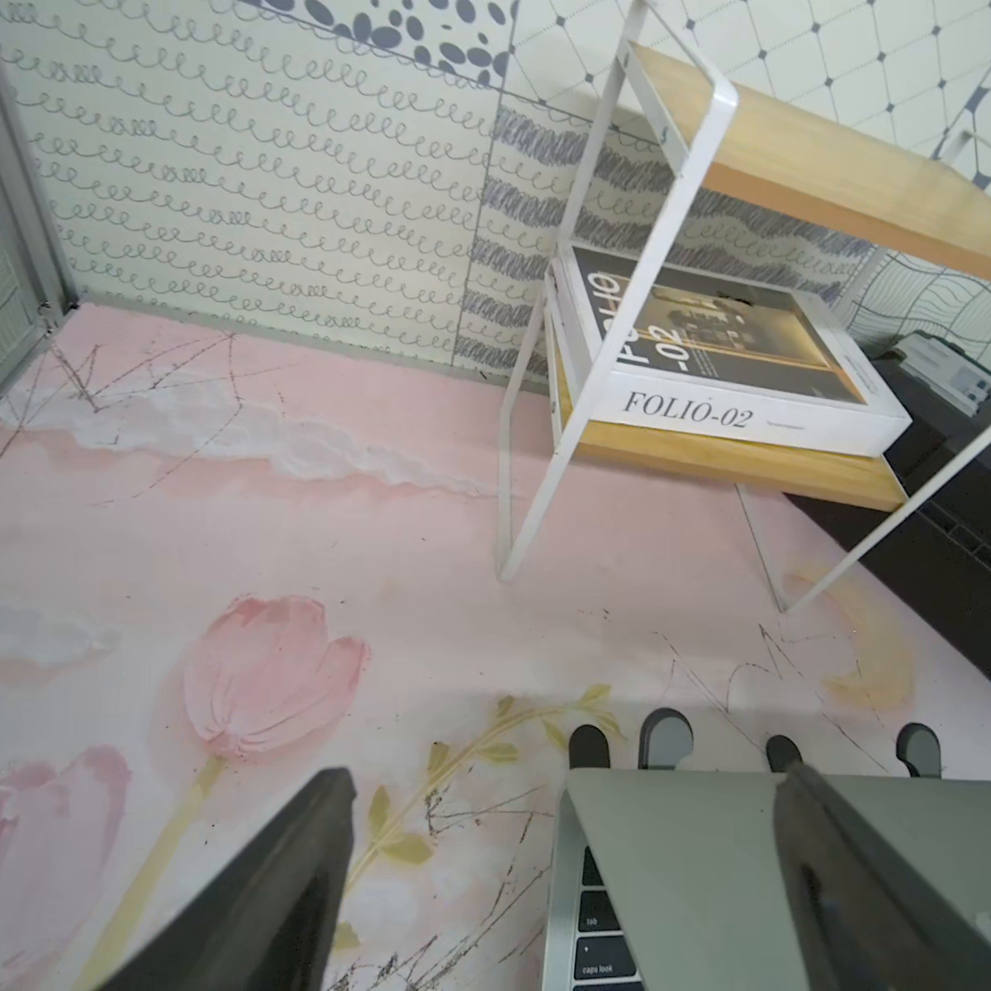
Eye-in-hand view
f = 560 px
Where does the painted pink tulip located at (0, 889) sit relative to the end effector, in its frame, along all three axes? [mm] left: 281 / down: 206 / forward: 98
